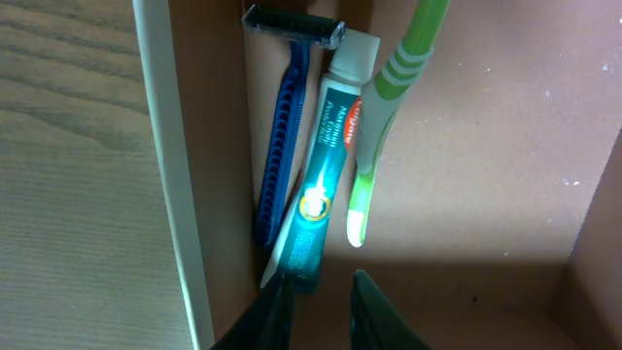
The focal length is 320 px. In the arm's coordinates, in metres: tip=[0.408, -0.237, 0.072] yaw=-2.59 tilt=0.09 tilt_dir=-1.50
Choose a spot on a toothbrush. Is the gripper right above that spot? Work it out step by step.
Toothbrush: pixel (385, 88)
Spot straight below the gripper: (306, 202)
Gap right in the image ≈ 0.034 m
Gap up in the image ≈ 0.051 m
Image right, in the arm's axes = (cos(yaw), sin(yaw)) = (cos(-2.59), sin(-2.59)) = (-0.852, -0.524)
Image up, in the arm's axes = (-sin(yaw), cos(yaw)) = (0.524, -0.852)
Move = gap right × image right + gap up × image up = 0.034 × (-0.852, -0.524) + 0.051 × (0.524, -0.852) = (-0.002, -0.061) m
Goal = tip + move = (0.408, -0.237) + (-0.002, -0.061) = (0.406, -0.298) m
Distance to move = √((-0.002)² + (-0.061)²) = 0.061 m
Lined up (within 0.02 m)? 0.061 ≥ 0.02, so no
